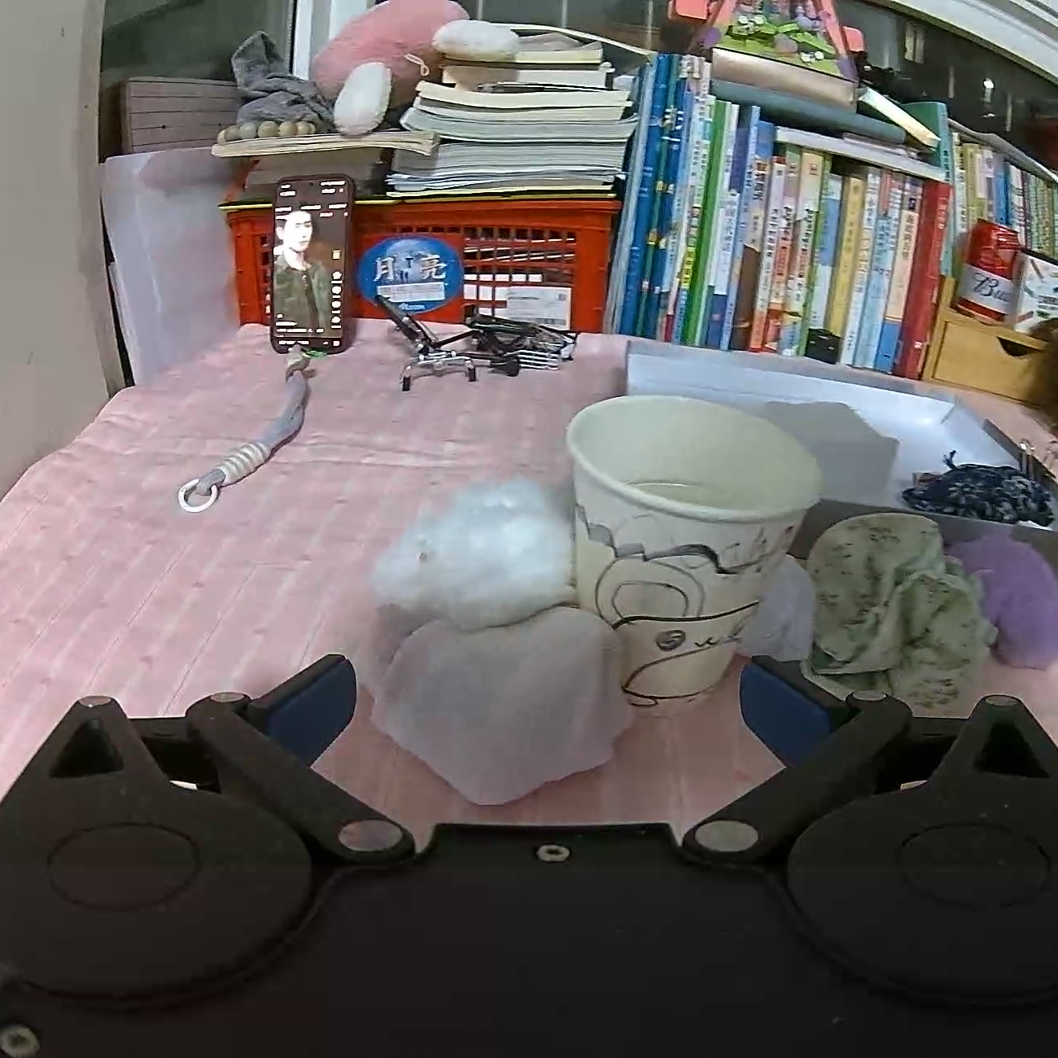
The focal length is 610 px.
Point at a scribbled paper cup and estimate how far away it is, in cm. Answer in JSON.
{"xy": [653, 504], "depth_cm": 14.8}
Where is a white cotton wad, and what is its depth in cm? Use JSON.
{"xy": [490, 560], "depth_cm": 18.4}
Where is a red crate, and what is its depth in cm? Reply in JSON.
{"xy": [513, 240], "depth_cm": 51.1}
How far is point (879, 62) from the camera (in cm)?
59.0
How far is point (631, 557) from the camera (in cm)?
16.2
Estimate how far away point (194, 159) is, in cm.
41.9
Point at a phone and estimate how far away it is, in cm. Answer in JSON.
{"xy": [309, 211], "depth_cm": 45.5}
